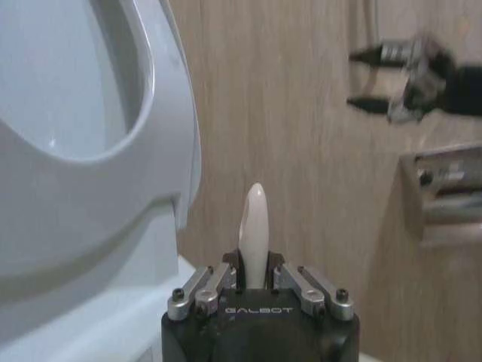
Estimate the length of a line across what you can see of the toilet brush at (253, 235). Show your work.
True span ≈ 2.4 cm
Opposite edges: (239, 235), (269, 236)
Span in pixels = √((269 - 239)² + (236 - 235)²) = 30 px
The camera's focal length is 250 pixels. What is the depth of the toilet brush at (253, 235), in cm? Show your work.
Distance = focal length × true span / span in pixels = 250 × 2.4 / 30 = 20.0 cm
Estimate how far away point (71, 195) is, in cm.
19.6
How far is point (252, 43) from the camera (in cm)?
63.1
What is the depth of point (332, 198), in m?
0.570
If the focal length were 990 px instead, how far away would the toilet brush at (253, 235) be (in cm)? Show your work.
Distance = focal length × true span / span in pixels = 990 × 2.4 / 30 = 79.2 cm
